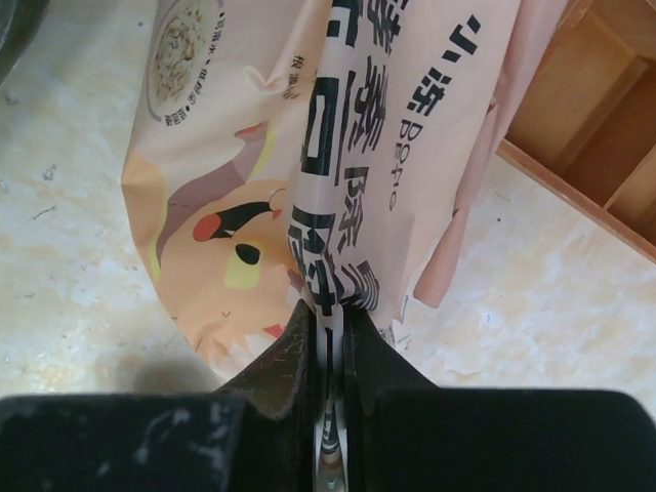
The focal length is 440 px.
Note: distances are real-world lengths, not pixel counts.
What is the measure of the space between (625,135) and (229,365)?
240 millimetres

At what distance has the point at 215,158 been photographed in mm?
162

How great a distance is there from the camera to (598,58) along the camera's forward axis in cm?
24.0

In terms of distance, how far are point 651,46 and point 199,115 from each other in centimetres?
23.2

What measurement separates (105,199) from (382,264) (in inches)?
7.19

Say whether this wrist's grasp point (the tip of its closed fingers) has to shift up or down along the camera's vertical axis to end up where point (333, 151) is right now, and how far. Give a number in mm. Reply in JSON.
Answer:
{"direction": "up", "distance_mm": 43}

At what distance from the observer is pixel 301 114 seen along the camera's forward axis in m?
0.141

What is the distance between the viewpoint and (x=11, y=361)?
0.951 ft

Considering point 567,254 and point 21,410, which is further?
point 567,254

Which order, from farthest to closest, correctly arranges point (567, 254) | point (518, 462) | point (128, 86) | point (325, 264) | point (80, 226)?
point (567, 254) > point (80, 226) > point (128, 86) > point (325, 264) > point (518, 462)

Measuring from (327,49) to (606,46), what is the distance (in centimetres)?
22.2

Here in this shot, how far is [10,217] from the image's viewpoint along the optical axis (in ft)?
0.815

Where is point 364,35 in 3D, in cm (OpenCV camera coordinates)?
(0.8, -4.7, 9.9)

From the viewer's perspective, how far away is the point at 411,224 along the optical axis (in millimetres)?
146

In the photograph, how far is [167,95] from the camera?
6.31 inches

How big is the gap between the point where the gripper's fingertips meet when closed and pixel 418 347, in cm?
19.5

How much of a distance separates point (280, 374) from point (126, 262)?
215mm

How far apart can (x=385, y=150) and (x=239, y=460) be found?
4.00 inches

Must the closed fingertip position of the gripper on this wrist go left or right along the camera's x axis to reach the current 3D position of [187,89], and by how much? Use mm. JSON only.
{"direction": "left", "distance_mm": 51}

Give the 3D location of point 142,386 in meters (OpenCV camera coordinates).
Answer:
(-0.127, 0.097, 0.311)

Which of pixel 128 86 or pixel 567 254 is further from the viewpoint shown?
pixel 567 254

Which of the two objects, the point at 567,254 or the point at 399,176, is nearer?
the point at 399,176

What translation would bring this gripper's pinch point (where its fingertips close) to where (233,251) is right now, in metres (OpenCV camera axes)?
(-0.038, -0.019, 0.017)

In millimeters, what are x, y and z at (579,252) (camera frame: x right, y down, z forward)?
(178, 5, 303)

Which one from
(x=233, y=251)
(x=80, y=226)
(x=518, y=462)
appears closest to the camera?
(x=518, y=462)

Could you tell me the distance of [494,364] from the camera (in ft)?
1.119

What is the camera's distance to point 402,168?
132 mm
